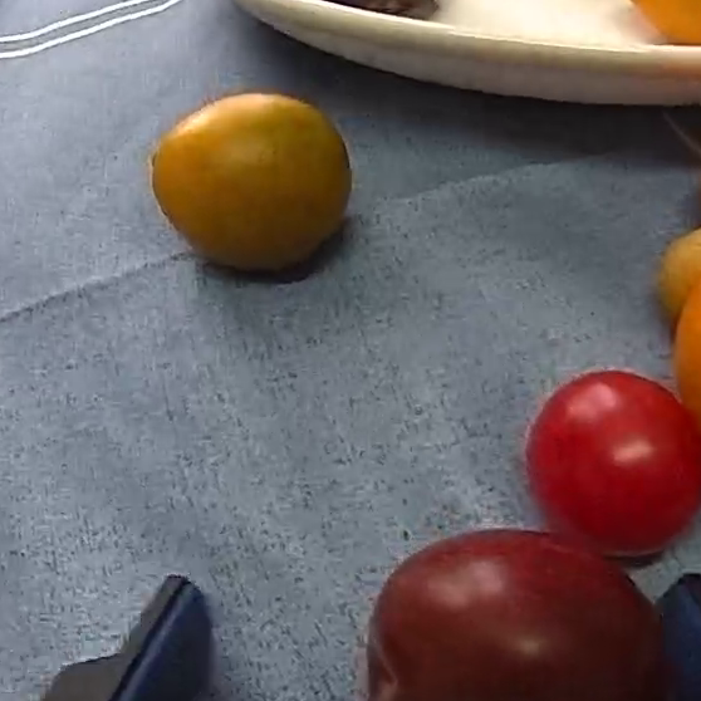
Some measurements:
Query: narrower than 1 inch, the yellow fruit at pixel (250, 177)? Answer in JSON.
Result: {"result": false}
